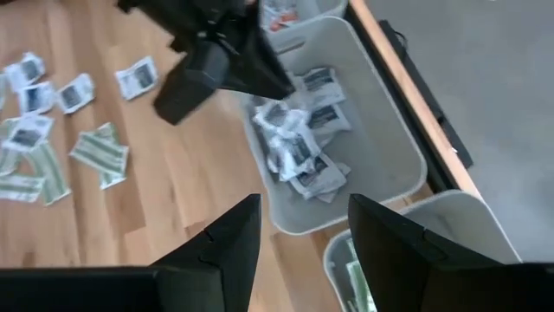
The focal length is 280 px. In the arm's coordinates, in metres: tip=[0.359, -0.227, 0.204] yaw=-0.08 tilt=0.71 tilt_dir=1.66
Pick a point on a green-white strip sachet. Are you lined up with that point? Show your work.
Green-white strip sachet: pixel (41, 157)
Where the gripper would land if lowered straight down: (317, 230)
Error right in the image ~ -0.366 m
Error up in the image ~ 0.103 m
Image right, in the arm's axes = (cos(yaw), sin(yaw)) = (cos(-0.08), sin(-0.08)) = (0.997, -0.080)
Image up, in the arm's axes = (-sin(yaw), cos(yaw)) = (0.080, 0.997)
Move = error right * image right + error up * image up = -0.366 * (0.997, -0.080) + 0.103 * (0.080, 0.997) = (-0.357, 0.132) m
Target = tip + move = (0.359, -0.227) + (-0.357, 0.132) = (0.002, -0.095) m
Length of the move = sqrt((-0.357)**2 + 0.132**2) = 0.381 m
Lined up (within 0.02 m)? 0.381 >= 0.02, so no
